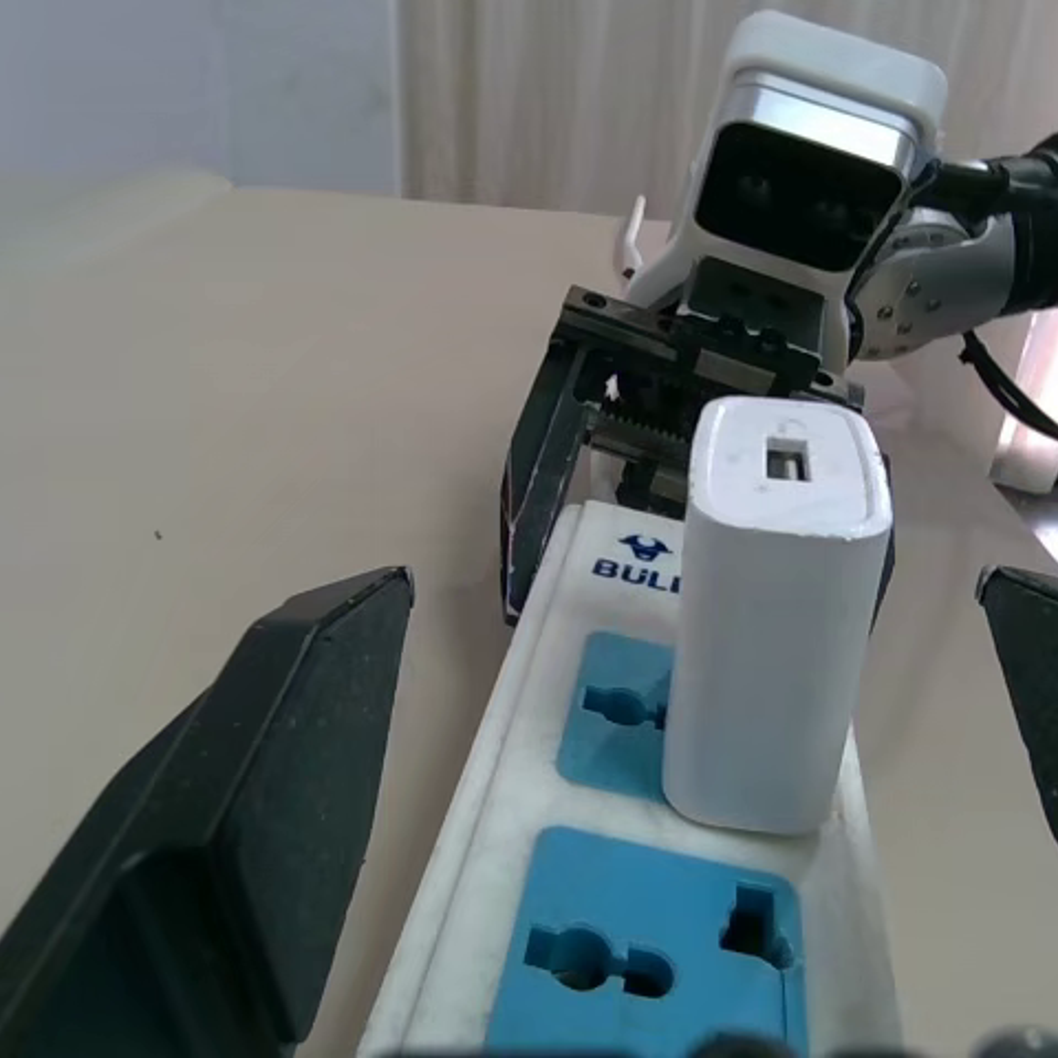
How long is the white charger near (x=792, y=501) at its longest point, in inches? around 2.3 inches
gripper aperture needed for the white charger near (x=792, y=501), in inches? around 0.9 inches
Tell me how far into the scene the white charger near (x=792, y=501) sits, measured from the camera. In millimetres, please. around 102 millimetres
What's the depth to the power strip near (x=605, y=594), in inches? around 6.2 inches
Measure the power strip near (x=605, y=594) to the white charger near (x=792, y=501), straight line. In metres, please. around 0.063 metres
